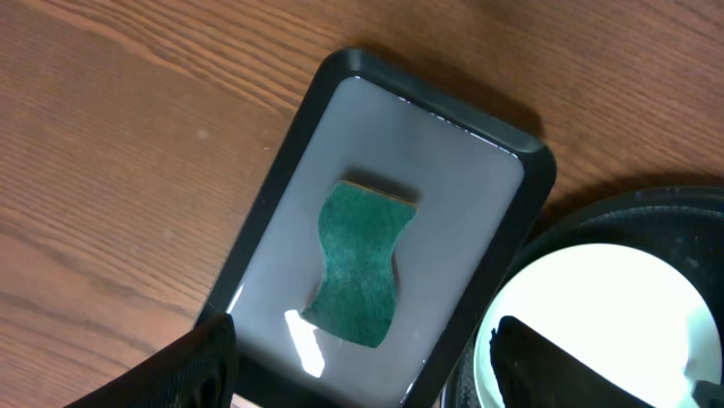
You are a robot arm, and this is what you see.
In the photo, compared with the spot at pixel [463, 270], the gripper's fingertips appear lower.
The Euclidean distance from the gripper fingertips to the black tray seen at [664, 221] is 31 cm.
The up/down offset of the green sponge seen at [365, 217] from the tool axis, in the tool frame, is 6 cm down.
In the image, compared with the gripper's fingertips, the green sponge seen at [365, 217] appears higher.
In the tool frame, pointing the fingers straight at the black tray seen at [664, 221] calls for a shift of 24 cm right and 7 cm down.
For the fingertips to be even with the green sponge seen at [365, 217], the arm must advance 17 cm.
